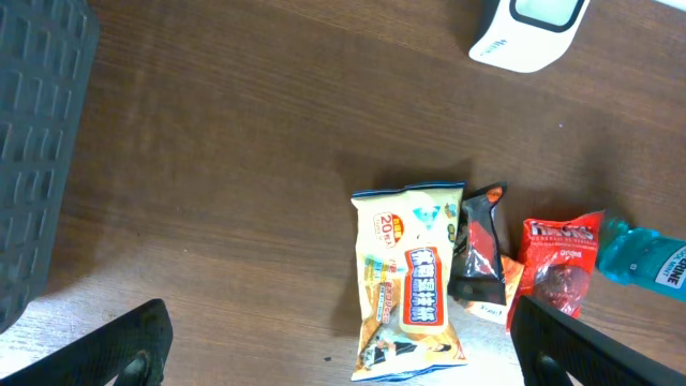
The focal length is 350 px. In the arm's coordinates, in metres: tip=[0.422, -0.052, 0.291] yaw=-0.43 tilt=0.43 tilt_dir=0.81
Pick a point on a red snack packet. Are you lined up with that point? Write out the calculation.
Red snack packet: pixel (558, 252)
Spot straight below the gripper: (304, 210)
Error right in the picture ≈ 0.292 m
Error up in the picture ≈ -0.047 m
Picture right, in the arm's axes = (cos(yaw), sin(yaw)) = (cos(-0.43), sin(-0.43)) = (0.909, -0.417)
Picture up, in the arm's axes = (-sin(yaw), cos(yaw)) = (0.417, 0.909)
Move = error right * picture right + error up * picture up = 0.292 * (0.909, -0.417) + (-0.047) * (0.417, 0.909) = (0.246, -0.164) m
New position = tip + move = (0.422, -0.052) + (0.246, -0.164) = (0.668, -0.216) m
Length of the move = sqrt(0.246^2 + (-0.164)^2) = 0.296 m
Lined up (within 0.02 m)? 0.296 >= 0.02, so no
